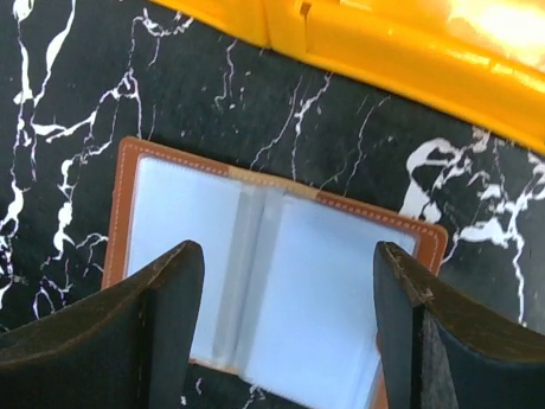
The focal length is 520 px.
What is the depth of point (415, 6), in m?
0.201
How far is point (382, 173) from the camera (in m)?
0.221
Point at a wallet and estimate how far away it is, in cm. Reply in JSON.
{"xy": [287, 237], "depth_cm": 22.6}
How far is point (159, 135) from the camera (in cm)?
25.0
